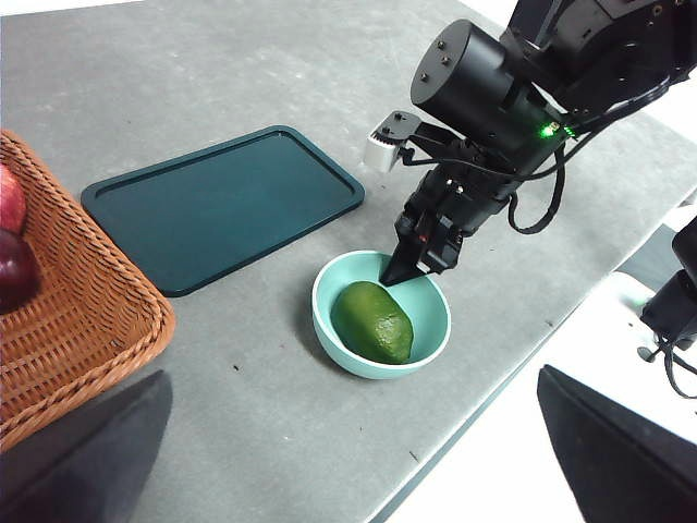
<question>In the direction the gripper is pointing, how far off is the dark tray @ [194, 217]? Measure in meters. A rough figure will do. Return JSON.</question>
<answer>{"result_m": 0.39}</answer>
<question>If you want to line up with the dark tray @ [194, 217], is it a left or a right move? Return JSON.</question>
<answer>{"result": "left"}</answer>
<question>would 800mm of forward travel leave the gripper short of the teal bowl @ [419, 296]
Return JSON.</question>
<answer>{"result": false}</answer>
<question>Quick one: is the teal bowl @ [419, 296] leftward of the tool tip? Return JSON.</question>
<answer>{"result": false}</answer>
